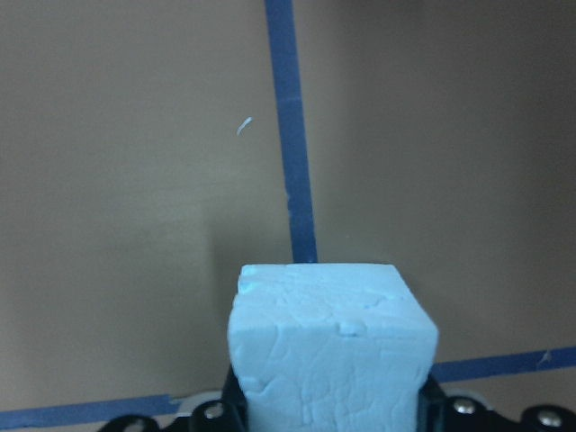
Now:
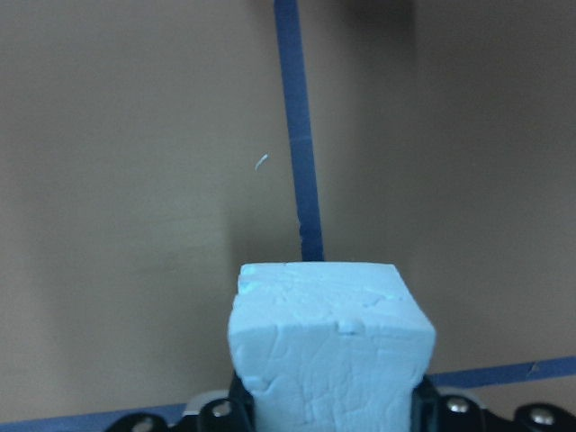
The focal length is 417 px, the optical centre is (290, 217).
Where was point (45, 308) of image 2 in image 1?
[3, 290]
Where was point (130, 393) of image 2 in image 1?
[100, 385]
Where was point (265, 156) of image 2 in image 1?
[249, 119]
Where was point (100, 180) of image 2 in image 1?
[60, 146]
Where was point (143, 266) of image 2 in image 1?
[112, 245]
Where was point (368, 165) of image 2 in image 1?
[365, 130]
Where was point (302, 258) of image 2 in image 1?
[291, 236]
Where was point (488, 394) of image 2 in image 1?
[494, 386]
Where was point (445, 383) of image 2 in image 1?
[449, 376]
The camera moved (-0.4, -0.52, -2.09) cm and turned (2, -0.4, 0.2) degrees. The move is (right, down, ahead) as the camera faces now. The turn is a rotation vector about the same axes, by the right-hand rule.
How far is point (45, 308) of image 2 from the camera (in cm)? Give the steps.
Match in image 1: (3, 290)
Lens distortion: small
Corrected for the turn = (3, 290) rotated by (-2, 0.4, -0.2) degrees = (6, 306)
Disparity in x = 6 - 45 = -39 px
Pixels from centre = 6 - 290 = -284 px
Depth = (focal length · move right - pixels from centre · move ahead) / disparity = (417 · (-0.4) - (-284) · (-2.09)) / (-39) = (-166.8 - 593.56) / (-39) = -760.36 / (-39) = 19.5 cm
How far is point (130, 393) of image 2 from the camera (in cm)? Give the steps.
Match in image 1: (100, 385)
Lens distortion: small
Corrected for the turn = (100, 385) rotated by (-2, 0.4, -0.2) degrees = (101, 402)
Disparity in x = 101 - 130 = -29 px
Pixels from centre = 101 - 290 = -189 px
Depth = (focal length · move right - pixels from centre · move ahead) / disparity = (417 · (-0.4) - (-189) · (-2.09)) / (-29) = (-166.8 - 395.01) / (-29) = -561.81 / (-29) = 19.4 cm
